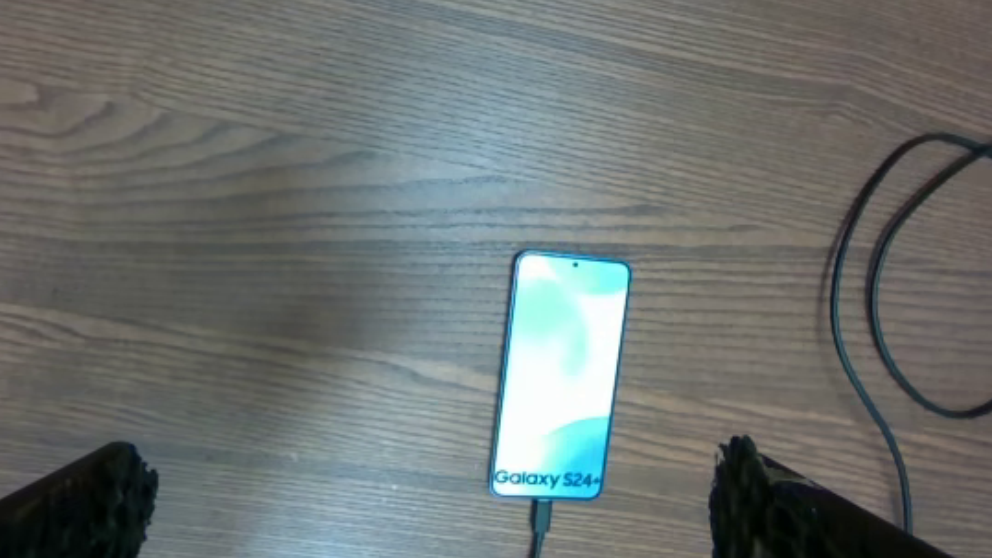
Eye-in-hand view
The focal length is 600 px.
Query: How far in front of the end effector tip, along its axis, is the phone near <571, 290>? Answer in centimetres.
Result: 25.8 cm.
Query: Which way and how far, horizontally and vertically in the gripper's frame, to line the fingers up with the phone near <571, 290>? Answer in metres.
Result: Right 0.082 m, then down 0.105 m.
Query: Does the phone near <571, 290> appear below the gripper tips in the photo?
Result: No.
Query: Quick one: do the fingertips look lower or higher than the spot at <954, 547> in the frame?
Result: Higher.
